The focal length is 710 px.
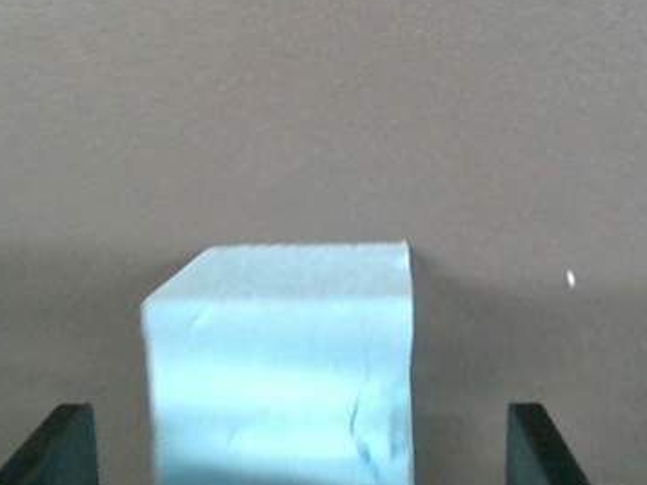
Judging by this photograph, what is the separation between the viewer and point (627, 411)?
0.684ft

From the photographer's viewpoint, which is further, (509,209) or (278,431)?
(509,209)

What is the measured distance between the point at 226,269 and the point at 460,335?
0.073 meters

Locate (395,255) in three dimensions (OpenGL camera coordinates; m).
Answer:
(0.020, -0.003, -0.193)

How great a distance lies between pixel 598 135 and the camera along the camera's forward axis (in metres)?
0.195

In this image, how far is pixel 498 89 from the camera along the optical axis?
194 mm

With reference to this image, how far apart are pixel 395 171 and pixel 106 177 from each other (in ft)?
0.276

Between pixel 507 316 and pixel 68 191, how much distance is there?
134 millimetres

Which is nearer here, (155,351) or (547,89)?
(155,351)

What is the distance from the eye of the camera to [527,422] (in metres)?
0.141

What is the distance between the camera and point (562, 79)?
0.632 feet

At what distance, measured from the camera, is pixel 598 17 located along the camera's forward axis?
0.620 feet

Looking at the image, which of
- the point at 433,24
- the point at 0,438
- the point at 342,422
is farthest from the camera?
the point at 0,438

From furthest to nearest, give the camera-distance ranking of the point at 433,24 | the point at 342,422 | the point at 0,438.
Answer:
the point at 0,438
the point at 433,24
the point at 342,422

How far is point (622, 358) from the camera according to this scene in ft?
0.675

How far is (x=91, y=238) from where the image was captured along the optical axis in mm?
209

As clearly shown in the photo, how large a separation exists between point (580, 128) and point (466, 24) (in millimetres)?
44

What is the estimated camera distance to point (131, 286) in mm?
211

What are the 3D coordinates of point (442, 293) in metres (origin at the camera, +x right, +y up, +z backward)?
(0.035, -0.014, -0.206)

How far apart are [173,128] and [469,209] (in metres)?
0.088

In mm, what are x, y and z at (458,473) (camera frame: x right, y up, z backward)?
(40, -68, -215)

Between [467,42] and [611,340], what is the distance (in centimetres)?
9.5
